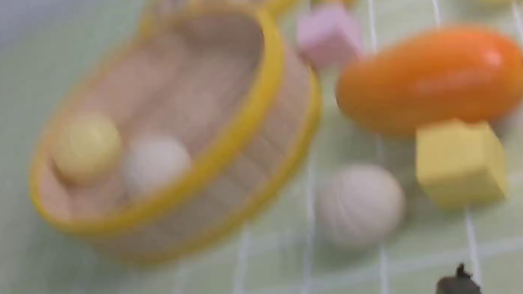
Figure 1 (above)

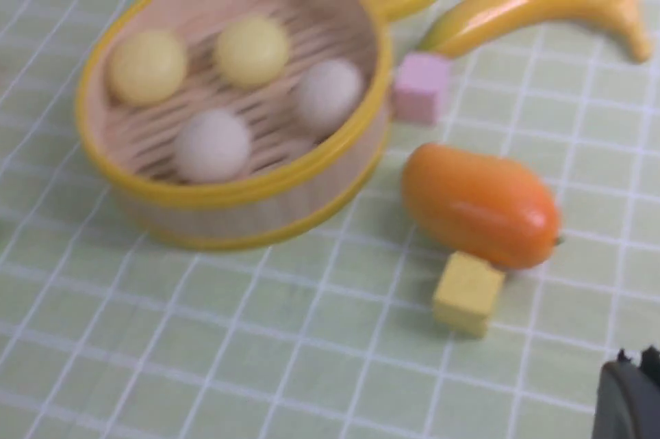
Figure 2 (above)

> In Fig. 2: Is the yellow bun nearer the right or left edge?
left
